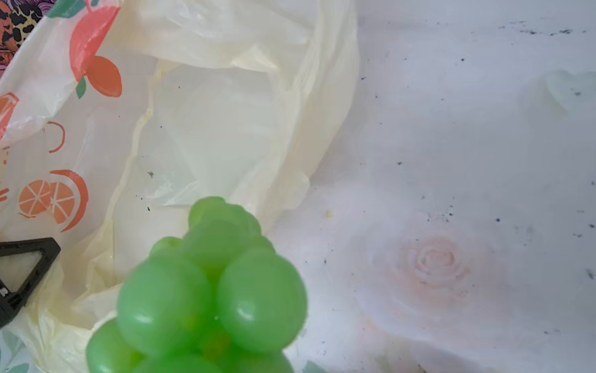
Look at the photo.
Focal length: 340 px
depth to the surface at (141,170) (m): 0.337
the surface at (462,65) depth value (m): 0.328
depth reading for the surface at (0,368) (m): 0.302
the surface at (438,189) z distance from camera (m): 0.288
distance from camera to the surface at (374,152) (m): 0.311
